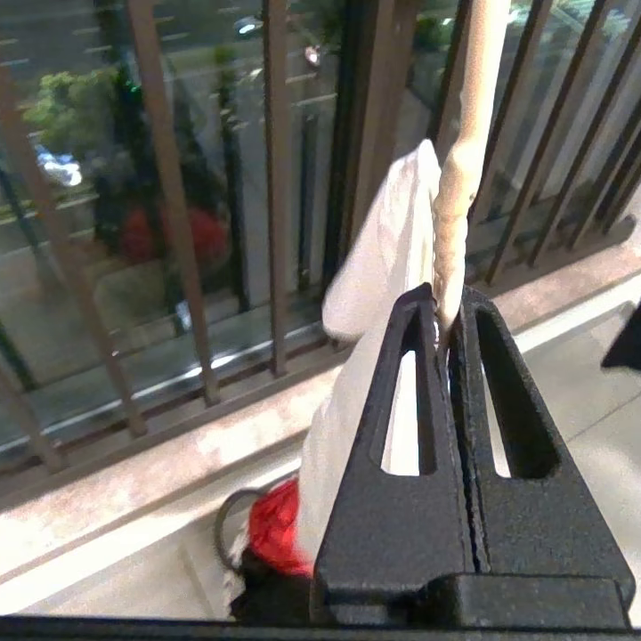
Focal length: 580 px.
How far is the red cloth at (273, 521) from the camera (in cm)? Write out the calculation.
True span ≈ 12.8 cm
Edges: (269, 492), (282, 573)
Span in the image = √((282 - 269)² + (573 - 492)²) = 82 px
Depth = focal length · true span / span in the image = 580 · 12.8 / 82 = 90.5 cm
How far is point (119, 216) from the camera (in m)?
0.703
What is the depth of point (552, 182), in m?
1.191
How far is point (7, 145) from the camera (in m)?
0.566
